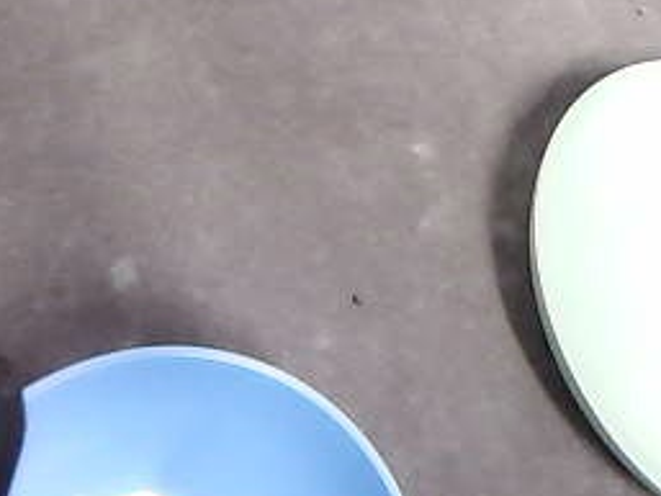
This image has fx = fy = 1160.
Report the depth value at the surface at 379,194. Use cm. Its depth is about 42.8 centimetres.
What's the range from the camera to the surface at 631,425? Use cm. It's roughly 42.5 centimetres from the lens.
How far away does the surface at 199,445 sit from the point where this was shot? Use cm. About 35.2 centimetres from the camera.
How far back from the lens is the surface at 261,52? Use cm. That's 43.2 centimetres.
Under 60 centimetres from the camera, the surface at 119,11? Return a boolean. true
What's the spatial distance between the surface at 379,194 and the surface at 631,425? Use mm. Roughly 124 millimetres in a straight line.
